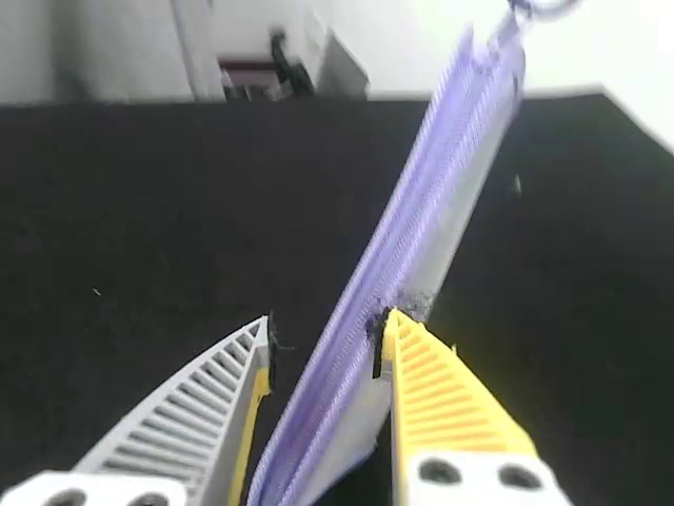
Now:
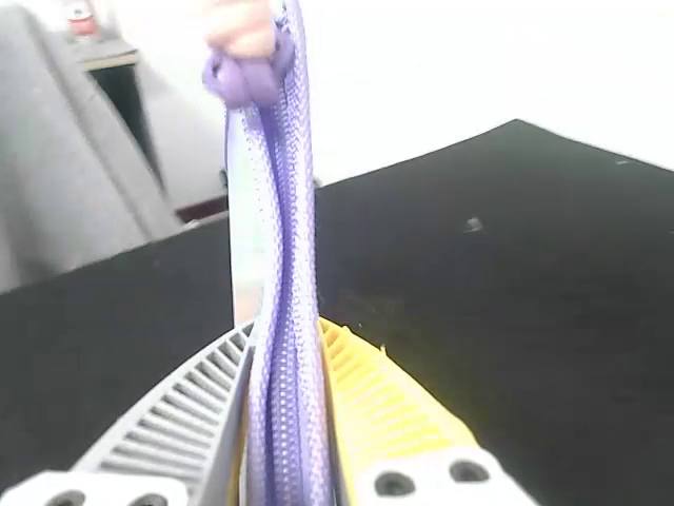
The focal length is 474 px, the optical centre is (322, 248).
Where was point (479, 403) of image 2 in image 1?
[466, 326]
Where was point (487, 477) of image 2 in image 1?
on the gripper
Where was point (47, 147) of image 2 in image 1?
out of view
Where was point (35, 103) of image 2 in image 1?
out of view
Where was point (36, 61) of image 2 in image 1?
out of view
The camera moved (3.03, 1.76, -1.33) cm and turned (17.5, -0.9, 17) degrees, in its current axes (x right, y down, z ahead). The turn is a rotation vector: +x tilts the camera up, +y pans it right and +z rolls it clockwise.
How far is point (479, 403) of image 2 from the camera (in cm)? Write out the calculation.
Match in image 1: (466, 326)
Lens distortion: small
With the camera's turn undone = (466, 326) rotated by (-17.5, 0.9, -17) degrees = (528, 433)
Shift in x = 528 - 479 = 49 px
Pixels from centre = 528 - 322 = 206 px
Depth = (focal length · move right - pixels from centre · move ahead) / shift = (474 · 3.03 - 206 · (-1.33)) / 49 = (1436.22 - (-273.98)) / 49 = 1710.2 / 49 = 34.9 cm
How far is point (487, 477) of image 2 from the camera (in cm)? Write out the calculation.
Match in image 1: it moves with the camera, so can't triangulate
Estimated depth ≈ 7.4 cm
